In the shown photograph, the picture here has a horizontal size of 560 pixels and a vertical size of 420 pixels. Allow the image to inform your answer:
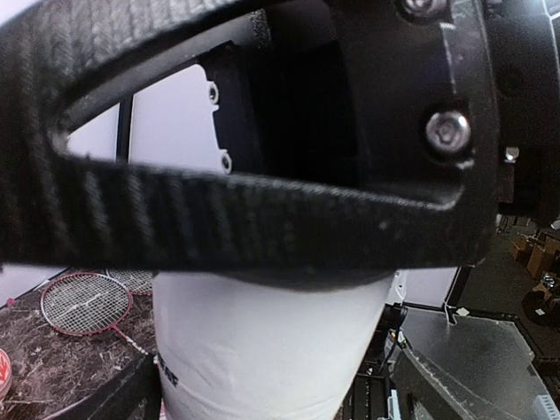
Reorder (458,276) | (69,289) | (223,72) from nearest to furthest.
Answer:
(223,72) < (69,289) < (458,276)

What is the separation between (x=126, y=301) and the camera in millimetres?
591

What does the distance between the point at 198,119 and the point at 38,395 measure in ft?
2.390

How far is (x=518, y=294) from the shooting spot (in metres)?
2.492

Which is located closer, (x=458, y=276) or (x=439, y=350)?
(x=439, y=350)

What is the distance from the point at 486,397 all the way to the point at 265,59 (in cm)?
68.1

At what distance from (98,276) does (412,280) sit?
824mm

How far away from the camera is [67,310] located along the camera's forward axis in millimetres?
508

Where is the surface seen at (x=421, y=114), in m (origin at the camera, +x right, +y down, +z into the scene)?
(0.022, -0.015, 0.043)

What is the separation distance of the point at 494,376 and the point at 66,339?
0.884 meters

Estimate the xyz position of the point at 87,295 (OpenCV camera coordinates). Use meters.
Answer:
(-0.436, 0.194, 0.575)

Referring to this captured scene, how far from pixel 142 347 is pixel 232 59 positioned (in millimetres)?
557

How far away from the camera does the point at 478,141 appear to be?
40 mm

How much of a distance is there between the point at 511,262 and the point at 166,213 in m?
4.752

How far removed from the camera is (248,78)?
72 mm

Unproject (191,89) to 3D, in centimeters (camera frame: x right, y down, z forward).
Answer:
(-23.7, -32.8, 75.7)

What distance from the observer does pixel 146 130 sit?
821 mm

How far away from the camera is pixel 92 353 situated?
1.401 feet

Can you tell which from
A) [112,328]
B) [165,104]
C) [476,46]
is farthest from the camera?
[165,104]

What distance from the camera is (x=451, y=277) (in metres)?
0.732

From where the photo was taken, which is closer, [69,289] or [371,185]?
[371,185]

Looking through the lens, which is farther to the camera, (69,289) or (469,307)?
(469,307)

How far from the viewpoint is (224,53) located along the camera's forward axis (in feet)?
0.234
